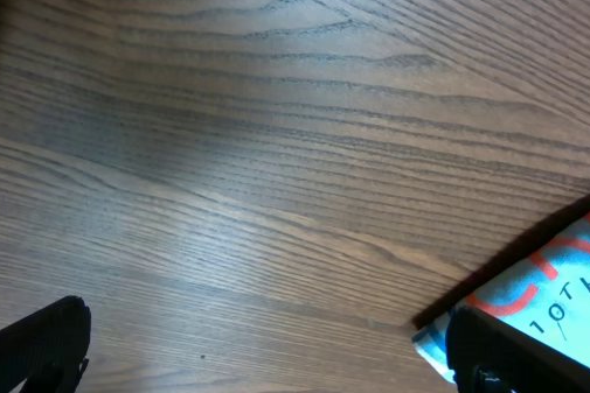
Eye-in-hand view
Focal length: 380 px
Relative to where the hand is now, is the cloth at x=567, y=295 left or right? Right.
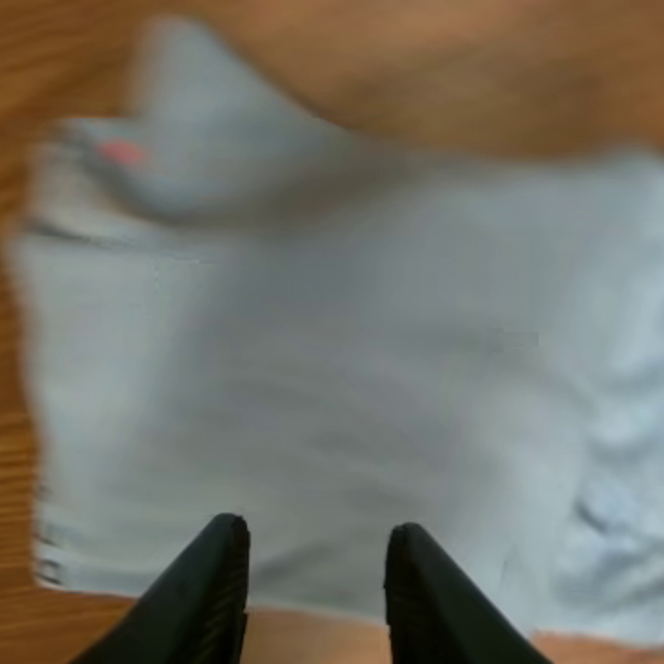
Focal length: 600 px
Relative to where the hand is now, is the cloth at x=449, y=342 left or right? Right.
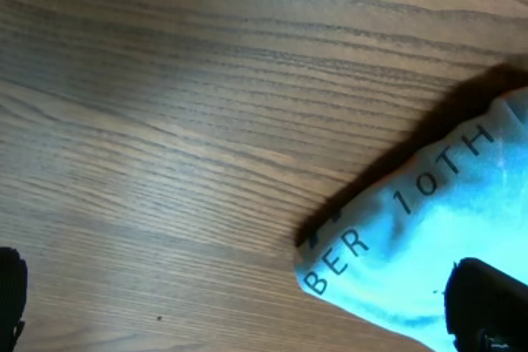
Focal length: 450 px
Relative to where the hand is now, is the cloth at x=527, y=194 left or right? Right.
